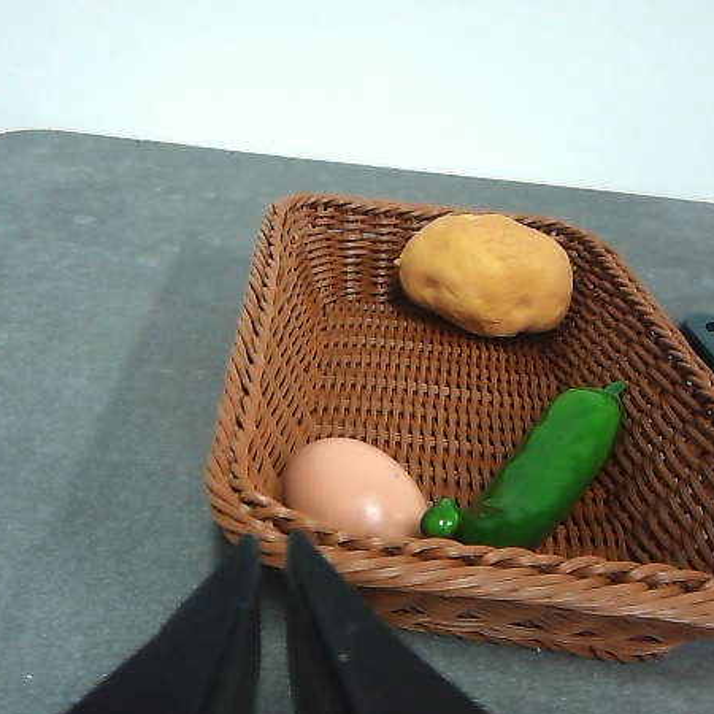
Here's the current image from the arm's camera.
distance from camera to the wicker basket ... 30.1 centimeters
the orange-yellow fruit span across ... 6.5 centimeters
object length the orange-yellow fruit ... 9.1 centimeters
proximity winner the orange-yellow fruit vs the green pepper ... The green pepper
